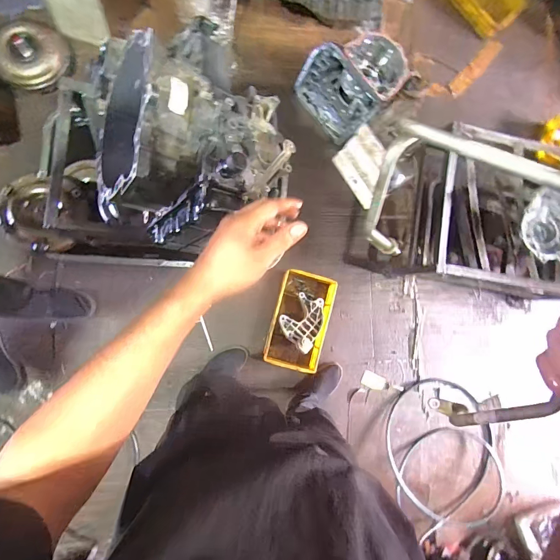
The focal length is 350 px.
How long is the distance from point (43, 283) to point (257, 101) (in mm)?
1035

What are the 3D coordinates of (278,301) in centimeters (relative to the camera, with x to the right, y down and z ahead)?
(-0.7, 7.7, 127.8)

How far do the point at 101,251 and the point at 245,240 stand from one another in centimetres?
95.6

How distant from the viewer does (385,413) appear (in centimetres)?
132.8

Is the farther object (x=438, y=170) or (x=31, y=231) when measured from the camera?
(x=438, y=170)

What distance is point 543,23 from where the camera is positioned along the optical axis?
151.6cm

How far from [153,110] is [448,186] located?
3.013ft

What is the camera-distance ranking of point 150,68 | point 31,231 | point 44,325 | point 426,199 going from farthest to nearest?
point 426,199 > point 44,325 > point 31,231 > point 150,68

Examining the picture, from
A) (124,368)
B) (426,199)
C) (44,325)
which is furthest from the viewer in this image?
(426,199)

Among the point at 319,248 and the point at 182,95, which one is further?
the point at 319,248

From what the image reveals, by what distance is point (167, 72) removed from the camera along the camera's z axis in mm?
658

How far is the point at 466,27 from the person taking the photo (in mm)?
1602

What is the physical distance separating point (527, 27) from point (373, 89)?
0.932 metres

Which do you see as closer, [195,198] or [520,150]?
[195,198]

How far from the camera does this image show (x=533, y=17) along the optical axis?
1.531 m

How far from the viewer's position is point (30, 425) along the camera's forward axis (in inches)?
11.82

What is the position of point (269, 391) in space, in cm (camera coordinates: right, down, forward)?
(-3.7, 40.6, 128.8)

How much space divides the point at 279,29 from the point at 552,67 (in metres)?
1.194

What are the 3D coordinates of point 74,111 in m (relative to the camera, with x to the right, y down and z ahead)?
(-0.598, -0.491, 1.028)

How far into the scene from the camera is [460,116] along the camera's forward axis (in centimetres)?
141.7

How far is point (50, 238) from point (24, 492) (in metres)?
1.033

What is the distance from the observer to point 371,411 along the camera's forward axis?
1320 millimetres

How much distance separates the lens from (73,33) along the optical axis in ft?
4.428
